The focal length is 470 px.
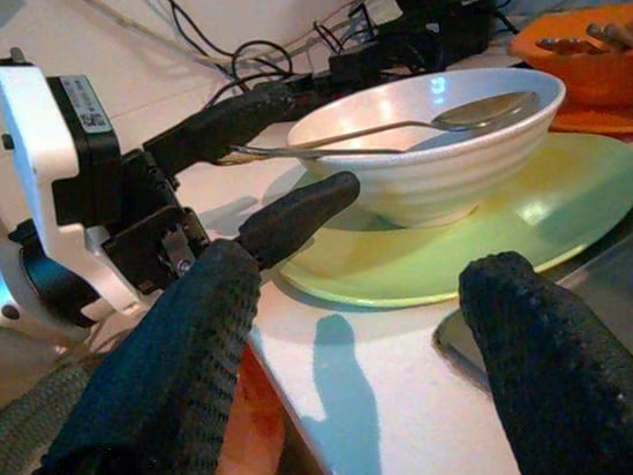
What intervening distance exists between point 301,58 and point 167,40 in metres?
0.211

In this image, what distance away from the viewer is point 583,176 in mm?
267

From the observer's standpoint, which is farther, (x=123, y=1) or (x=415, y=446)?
(x=123, y=1)

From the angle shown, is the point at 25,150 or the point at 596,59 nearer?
the point at 25,150

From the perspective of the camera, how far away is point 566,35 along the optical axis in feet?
1.374

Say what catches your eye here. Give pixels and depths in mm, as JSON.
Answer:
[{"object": "plate", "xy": [504, 228], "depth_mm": 245}]

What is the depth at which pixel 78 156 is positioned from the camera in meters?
0.142

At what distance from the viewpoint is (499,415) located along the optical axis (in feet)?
0.277

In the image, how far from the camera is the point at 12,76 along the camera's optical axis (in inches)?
5.86

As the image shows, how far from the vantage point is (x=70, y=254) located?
164 mm

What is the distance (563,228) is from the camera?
0.230 metres

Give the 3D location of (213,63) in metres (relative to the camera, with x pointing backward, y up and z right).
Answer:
(-0.733, 0.274, -0.162)

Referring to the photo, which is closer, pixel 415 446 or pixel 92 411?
pixel 92 411

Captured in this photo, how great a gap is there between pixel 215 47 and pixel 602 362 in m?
0.746

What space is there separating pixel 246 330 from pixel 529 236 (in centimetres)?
18.5

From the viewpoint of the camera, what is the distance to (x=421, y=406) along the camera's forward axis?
174 mm

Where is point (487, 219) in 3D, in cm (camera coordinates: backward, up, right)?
(-25.6, 1.0, 9.5)

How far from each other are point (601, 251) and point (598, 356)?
0.185 m
